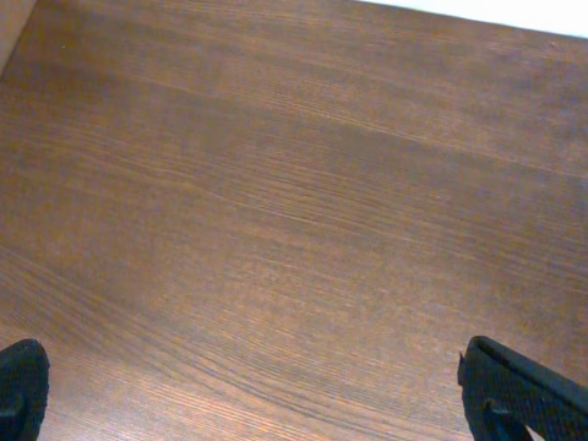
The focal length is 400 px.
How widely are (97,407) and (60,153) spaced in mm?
259

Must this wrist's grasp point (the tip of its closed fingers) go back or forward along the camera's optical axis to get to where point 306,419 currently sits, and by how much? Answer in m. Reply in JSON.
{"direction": "forward", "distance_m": 0.242}

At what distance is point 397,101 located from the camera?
407mm

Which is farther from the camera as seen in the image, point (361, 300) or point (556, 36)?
point (556, 36)

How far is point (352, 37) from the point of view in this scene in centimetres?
42.8

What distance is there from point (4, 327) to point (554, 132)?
0.562 m

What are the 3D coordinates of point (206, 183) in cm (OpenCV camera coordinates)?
(-8.8, -3.7, 39.4)

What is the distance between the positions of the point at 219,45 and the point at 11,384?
430 millimetres

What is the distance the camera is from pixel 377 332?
35.3 centimetres

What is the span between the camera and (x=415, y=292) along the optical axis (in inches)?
14.18

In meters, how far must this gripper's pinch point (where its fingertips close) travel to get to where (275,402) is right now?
0.276

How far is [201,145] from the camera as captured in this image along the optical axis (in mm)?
404

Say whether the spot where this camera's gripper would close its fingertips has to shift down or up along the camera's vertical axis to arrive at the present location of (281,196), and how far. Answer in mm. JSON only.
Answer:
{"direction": "up", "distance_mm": 57}

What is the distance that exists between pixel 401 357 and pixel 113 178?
12.84 inches

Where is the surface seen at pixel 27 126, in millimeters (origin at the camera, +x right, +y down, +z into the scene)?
(-296, -104, 420)

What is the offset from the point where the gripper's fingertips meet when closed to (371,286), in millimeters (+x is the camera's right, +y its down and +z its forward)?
(76, 25, 268)

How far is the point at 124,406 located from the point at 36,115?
0.323 meters

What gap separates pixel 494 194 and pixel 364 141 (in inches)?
5.09

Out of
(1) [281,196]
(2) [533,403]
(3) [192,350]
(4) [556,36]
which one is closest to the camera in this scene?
(2) [533,403]

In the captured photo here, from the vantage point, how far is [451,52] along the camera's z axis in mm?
419

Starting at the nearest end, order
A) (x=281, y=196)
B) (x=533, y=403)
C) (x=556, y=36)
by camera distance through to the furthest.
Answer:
1. (x=533, y=403)
2. (x=281, y=196)
3. (x=556, y=36)

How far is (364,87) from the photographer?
1.355ft

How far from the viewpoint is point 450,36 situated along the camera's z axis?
1.389 ft

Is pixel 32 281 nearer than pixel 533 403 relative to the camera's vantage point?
No

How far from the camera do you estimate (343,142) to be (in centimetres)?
39.9

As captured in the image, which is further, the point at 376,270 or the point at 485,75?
the point at 485,75

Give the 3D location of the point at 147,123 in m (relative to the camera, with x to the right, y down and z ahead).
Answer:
(-0.156, -0.104, 0.414)
